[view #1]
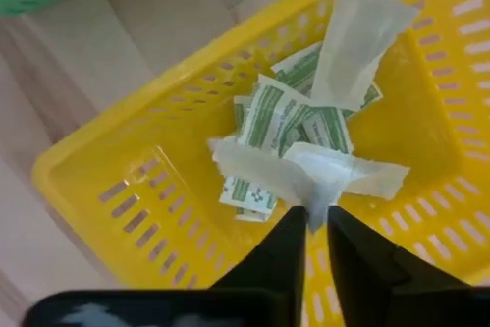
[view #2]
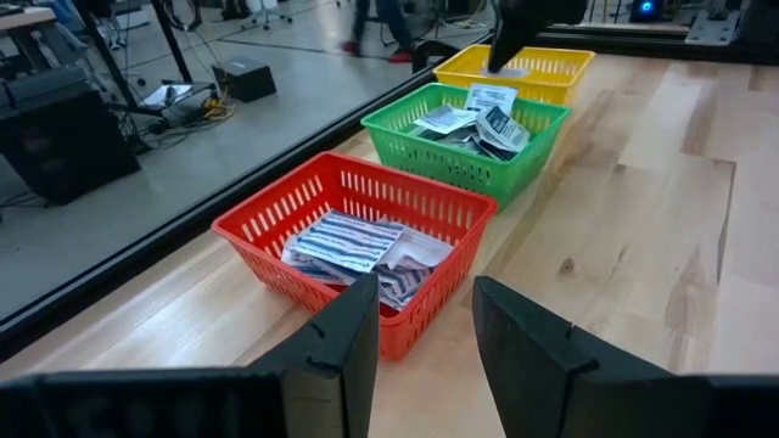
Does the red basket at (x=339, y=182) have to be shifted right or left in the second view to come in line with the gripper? Right
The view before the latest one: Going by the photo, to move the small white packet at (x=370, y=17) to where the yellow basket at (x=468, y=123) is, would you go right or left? Right
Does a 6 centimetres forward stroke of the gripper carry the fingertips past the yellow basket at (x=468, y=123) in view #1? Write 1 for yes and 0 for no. 1
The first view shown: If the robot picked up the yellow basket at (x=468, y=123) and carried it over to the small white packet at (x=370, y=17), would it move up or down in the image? Up
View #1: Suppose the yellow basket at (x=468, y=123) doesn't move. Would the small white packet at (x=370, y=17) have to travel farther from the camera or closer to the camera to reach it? Farther
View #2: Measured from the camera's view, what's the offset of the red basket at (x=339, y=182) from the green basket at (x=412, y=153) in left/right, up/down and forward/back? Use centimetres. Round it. Left by 6 centimetres, down by 3 centimetres, back by 2 centimetres
